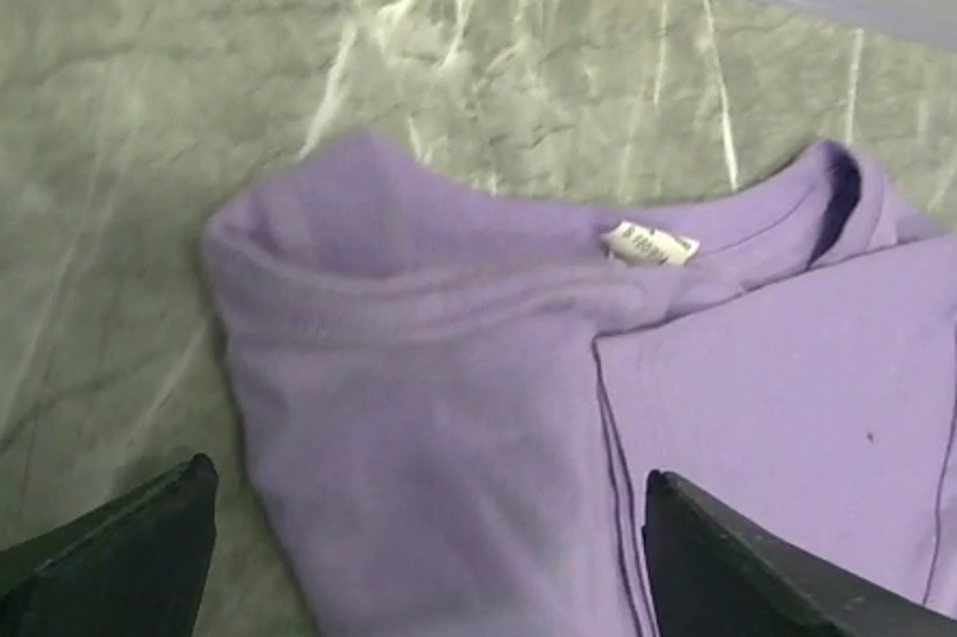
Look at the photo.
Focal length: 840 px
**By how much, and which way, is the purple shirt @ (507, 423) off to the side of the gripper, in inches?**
Right by 0.6 in

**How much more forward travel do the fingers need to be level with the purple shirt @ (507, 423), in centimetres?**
Approximately 3.1 cm

